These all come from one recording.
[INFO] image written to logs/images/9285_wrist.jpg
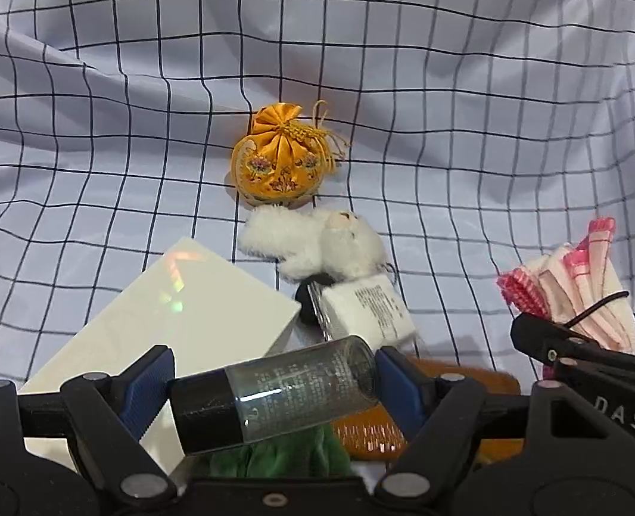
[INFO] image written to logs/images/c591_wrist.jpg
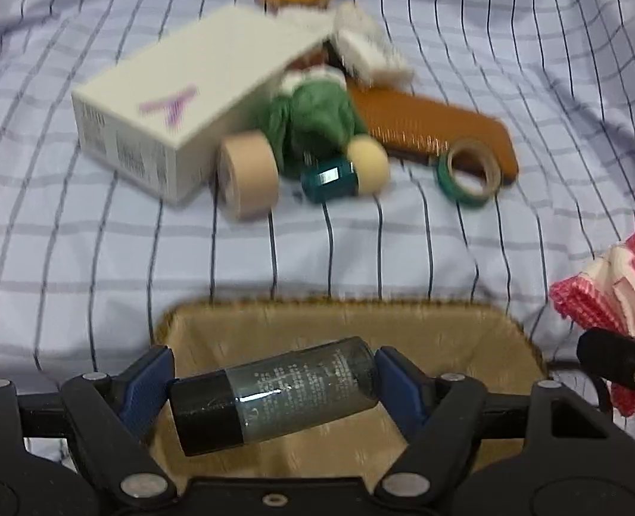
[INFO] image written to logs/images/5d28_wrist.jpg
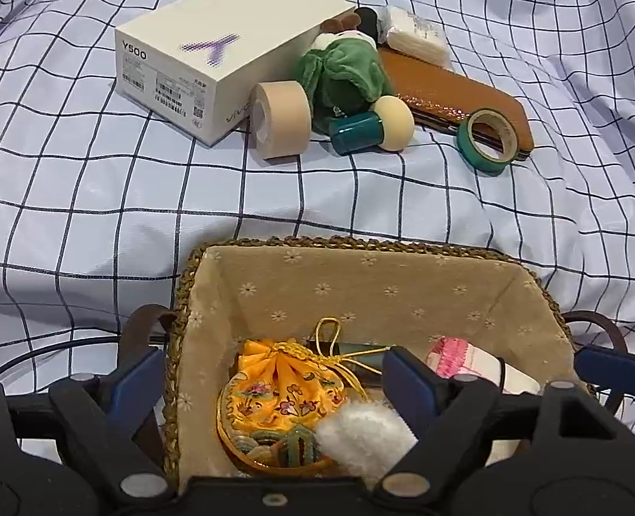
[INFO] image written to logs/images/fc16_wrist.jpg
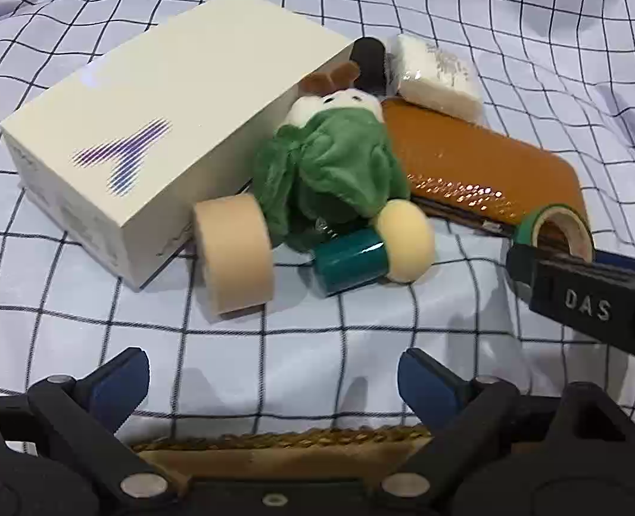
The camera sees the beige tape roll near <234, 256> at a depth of 16 cm.
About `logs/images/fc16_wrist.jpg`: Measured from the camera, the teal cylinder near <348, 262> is 19 cm away.
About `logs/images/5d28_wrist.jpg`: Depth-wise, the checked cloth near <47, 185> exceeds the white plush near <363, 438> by 3 cm.
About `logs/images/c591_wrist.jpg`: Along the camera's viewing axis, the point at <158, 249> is 24 cm out.
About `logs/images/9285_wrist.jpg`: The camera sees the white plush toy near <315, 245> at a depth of 33 cm.
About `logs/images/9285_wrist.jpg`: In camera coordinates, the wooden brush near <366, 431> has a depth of 26 cm.
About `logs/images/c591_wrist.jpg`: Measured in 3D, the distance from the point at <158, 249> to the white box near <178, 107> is 8 cm.
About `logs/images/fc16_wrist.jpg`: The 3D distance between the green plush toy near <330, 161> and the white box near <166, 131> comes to 7 cm.
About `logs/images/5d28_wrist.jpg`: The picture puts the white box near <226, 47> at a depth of 25 cm.
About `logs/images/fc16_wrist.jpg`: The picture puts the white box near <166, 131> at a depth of 17 cm.
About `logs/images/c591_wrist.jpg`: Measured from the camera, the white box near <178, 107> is 24 cm away.
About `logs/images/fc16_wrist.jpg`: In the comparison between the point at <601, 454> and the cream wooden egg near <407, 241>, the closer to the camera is the point at <601, 454>.
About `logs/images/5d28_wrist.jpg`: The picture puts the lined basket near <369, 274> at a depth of 27 cm.
